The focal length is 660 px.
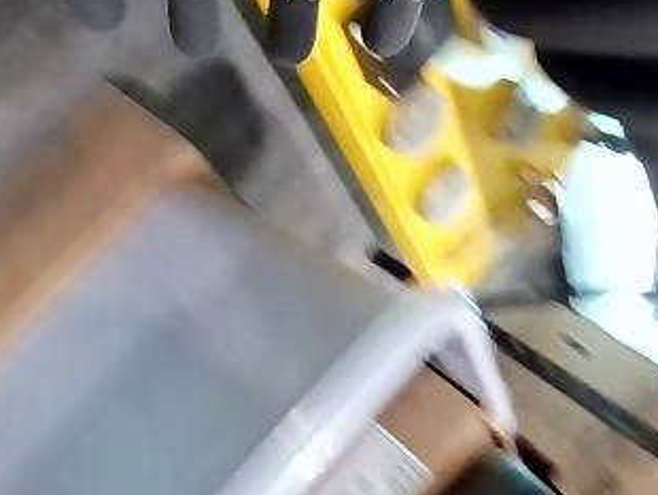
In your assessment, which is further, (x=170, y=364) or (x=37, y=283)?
(x=37, y=283)

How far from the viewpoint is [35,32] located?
63.0 cm

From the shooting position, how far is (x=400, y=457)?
402 mm

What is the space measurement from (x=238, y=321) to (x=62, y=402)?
0.141 meters

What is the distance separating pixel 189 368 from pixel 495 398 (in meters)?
0.198

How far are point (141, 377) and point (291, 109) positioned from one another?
60.7 centimetres

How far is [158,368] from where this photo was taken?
0.428 meters

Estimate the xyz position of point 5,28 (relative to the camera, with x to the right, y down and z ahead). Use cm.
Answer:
(-31.0, -21.0, 60.8)

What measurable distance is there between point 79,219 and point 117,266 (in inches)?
2.79

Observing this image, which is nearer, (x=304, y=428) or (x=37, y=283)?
(x=304, y=428)

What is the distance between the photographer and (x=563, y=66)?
0.087 metres

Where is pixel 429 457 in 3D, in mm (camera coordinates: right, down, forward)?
(58, 122, 403)

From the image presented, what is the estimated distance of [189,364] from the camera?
0.420 metres

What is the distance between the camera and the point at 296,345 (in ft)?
1.293

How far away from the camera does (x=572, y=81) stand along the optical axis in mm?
88

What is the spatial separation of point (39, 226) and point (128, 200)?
0.092m

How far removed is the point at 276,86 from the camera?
3.002 ft

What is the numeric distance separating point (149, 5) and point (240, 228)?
0.368 metres

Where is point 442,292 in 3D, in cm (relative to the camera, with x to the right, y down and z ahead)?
(6.8, 2.6, 40.9)

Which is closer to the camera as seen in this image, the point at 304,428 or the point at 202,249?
the point at 304,428

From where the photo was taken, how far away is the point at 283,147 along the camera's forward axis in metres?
0.996
